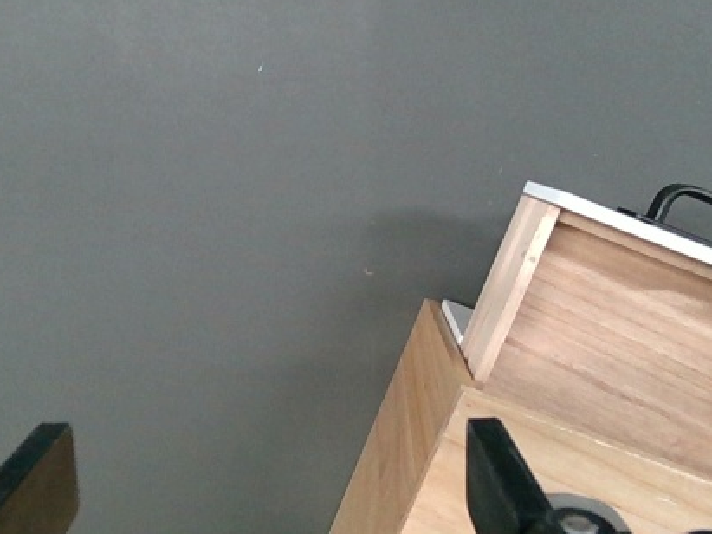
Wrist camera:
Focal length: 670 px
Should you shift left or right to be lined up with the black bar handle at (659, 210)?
My answer: right.

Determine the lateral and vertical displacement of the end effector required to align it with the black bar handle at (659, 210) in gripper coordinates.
It's 235 mm to the right and 38 mm up.

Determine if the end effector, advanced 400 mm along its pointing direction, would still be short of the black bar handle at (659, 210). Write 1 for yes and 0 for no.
0

